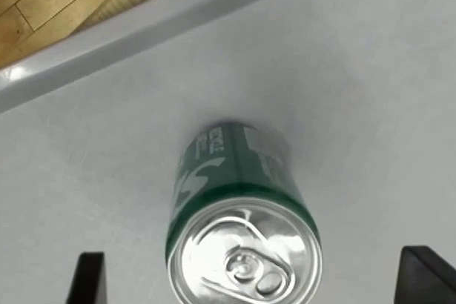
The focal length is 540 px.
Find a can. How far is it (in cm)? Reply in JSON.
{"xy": [242, 242], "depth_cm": 18.8}
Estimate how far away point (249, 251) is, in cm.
18.8
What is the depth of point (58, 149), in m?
0.293
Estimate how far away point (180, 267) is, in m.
0.195
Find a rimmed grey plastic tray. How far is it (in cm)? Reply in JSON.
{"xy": [420, 58], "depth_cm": 25.5}
